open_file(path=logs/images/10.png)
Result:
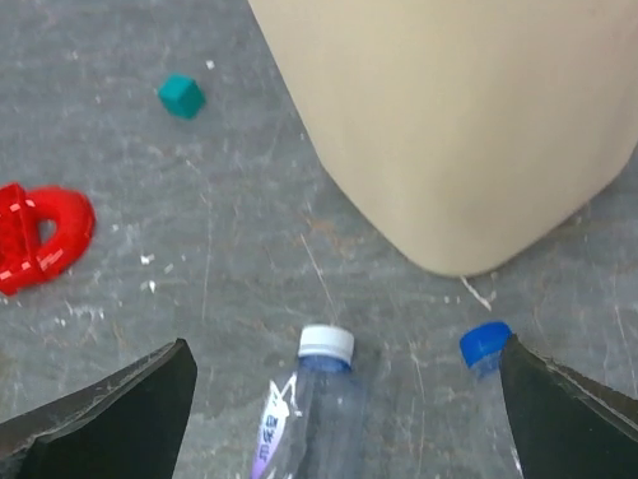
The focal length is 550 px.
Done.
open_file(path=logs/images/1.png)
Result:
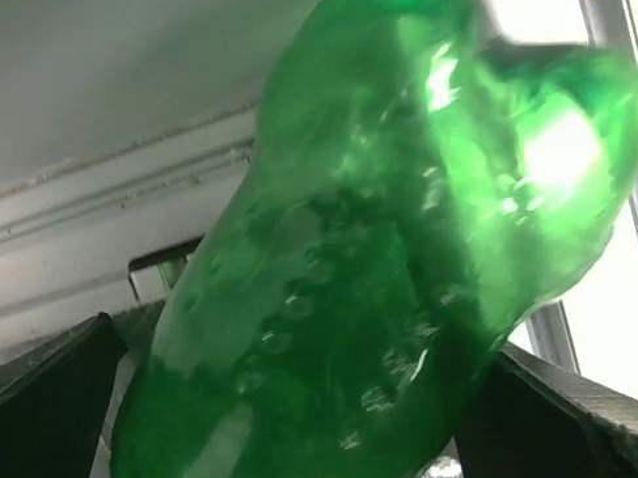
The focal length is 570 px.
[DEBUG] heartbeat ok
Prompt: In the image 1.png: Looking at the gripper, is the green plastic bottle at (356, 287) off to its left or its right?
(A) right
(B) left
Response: (A)

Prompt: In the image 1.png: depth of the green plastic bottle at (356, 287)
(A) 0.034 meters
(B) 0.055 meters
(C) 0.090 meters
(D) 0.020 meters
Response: (C)

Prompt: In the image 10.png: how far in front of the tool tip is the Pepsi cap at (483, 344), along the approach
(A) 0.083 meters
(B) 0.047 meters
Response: (A)

